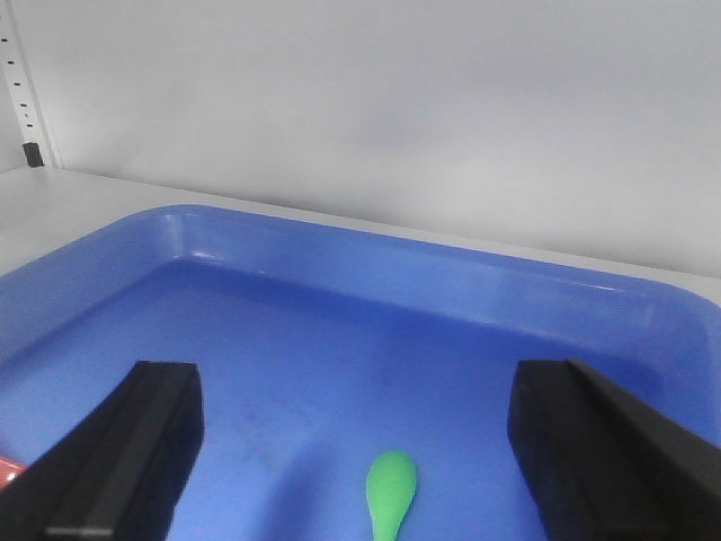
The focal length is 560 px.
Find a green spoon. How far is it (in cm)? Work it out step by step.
Pixel: (391, 481)
Edge pixels: (366, 495), (412, 495)
Size in the image = 412 - 366 = 46 px
Real size ≈ 1.6 cm
Distance = focal length * real size / size in the image = 560 * 1.6 / 46 = 19.5 cm
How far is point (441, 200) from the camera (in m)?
0.383
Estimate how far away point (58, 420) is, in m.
0.231
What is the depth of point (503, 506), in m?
0.188
